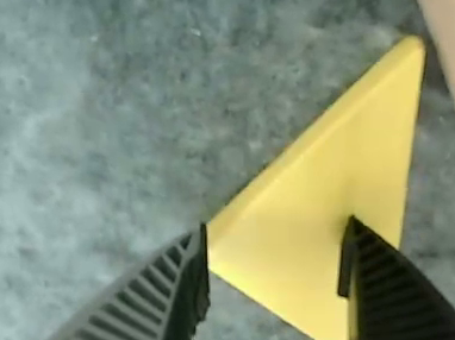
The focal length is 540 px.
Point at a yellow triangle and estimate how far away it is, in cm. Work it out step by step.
Location: (274, 240)
Opposite edges: (269, 308), (386, 55)
Span in the image = sqrt((386 - 269)^2 + (308 - 55)^2) = 279 px
True span ≈ 6.8 cm
Distance = focal length * true span / span in the image = 540 * 6.8 / 279 = 13.2 cm
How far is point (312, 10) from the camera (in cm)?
10.8
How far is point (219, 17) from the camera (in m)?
0.108
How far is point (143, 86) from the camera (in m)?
0.114
